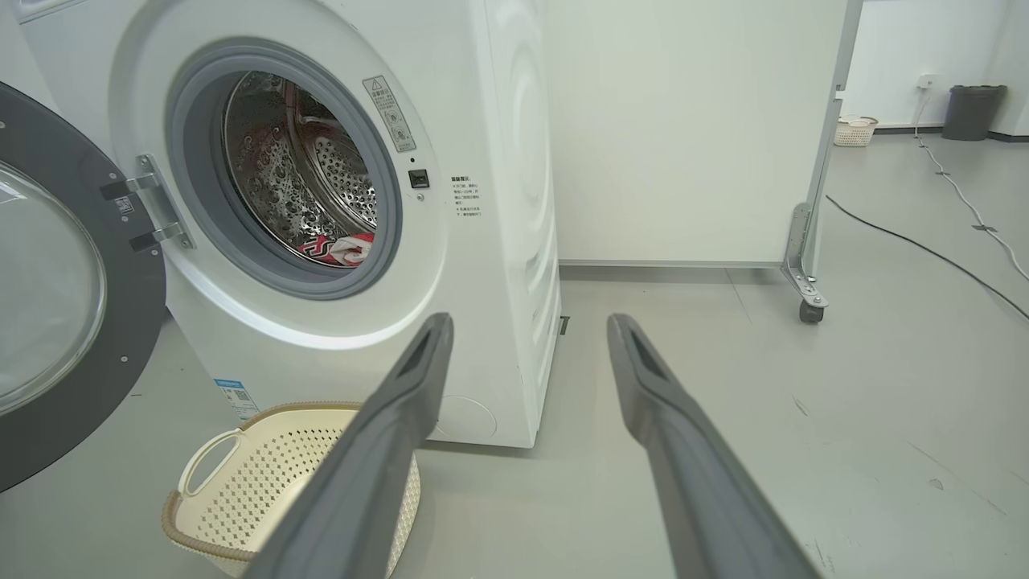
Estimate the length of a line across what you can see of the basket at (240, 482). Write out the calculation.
Real span ≈ 23.2 cm
Endpoints: (192, 550), (297, 404)
Span in pixels = √((297 − 192)² + (550 − 404)²) = 180 px
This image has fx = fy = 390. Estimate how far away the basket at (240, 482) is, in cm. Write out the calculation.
Distance from the camera = focal length × real span / span in pixels = 390 × 23.2 / 180 = 50.3 cm
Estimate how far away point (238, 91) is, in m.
0.499
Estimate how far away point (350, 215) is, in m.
0.671
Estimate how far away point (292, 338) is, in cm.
61.9
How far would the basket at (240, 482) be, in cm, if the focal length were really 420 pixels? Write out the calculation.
Distance from the camera = focal length × real span / span in pixels = 420 × 23.2 / 180 = 54.1 cm
